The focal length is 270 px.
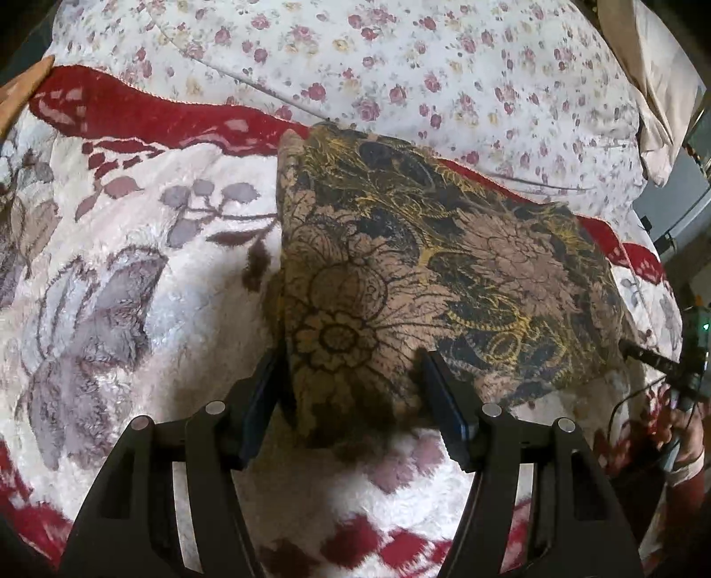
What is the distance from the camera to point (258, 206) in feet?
0.576

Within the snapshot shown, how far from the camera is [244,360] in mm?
118

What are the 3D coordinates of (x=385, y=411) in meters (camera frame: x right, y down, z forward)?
(0.014, 0.050, 0.107)

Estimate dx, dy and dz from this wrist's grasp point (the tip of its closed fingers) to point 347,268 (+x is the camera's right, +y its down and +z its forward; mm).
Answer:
(-2, -46, 4)

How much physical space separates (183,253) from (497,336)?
181 millimetres

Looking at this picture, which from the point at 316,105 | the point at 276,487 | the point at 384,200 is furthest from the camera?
the point at 316,105

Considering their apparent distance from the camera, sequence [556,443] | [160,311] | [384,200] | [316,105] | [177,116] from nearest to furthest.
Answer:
[556,443] → [160,311] → [384,200] → [177,116] → [316,105]

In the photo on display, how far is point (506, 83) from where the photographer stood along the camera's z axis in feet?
1.006

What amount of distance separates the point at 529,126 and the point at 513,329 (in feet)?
1.456

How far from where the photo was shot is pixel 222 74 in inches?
9.47

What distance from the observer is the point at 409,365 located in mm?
114

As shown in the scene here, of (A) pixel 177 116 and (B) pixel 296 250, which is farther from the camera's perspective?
(A) pixel 177 116

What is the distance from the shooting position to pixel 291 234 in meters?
0.138

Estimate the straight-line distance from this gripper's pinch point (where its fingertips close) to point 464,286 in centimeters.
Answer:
7.6

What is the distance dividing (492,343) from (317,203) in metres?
0.125

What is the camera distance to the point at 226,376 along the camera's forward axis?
0.111m

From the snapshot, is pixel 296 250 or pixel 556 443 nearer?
pixel 556 443

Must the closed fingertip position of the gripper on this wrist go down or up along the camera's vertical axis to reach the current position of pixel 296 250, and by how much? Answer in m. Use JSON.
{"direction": "up", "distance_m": 0.055}

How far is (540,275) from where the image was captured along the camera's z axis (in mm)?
185

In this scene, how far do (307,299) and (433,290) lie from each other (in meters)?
0.065

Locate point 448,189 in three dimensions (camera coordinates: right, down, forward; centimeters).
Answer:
(9.3, -9.9, 24.0)

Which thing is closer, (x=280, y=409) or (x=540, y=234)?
(x=280, y=409)

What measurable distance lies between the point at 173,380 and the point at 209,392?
1.8 centimetres

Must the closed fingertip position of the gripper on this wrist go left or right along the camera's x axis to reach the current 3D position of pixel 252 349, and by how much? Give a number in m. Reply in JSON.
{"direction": "left", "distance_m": 0.047}

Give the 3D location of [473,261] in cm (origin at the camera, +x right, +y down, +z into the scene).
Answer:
(8.0, -2.0, 16.7)

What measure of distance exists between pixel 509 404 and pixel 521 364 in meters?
0.023

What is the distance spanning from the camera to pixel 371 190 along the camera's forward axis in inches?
7.26
